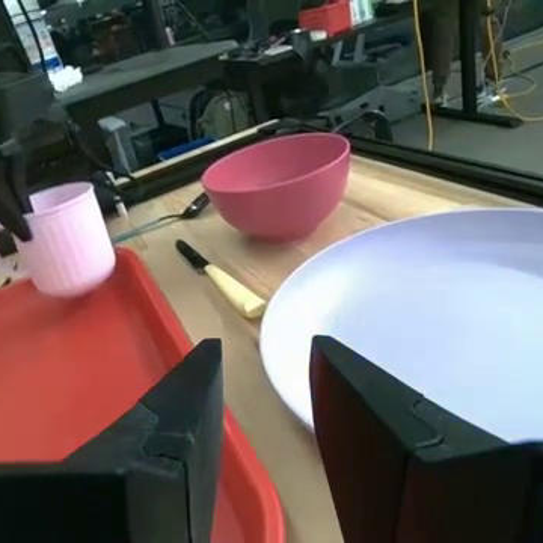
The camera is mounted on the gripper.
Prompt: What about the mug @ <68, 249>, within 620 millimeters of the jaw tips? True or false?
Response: True.

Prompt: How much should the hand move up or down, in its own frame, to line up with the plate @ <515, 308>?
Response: Down 82 millimeters.

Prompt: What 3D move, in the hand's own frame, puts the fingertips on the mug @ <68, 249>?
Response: Left 151 millimeters, down 85 millimeters, forward 341 millimeters.

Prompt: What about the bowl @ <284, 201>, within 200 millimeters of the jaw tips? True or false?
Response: False.

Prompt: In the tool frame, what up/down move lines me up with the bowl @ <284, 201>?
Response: Down 38 millimeters.

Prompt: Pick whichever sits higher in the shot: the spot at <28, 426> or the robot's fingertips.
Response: The robot's fingertips.

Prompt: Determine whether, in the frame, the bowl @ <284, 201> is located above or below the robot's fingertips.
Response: Above.

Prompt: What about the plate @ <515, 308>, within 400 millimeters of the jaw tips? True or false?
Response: True.

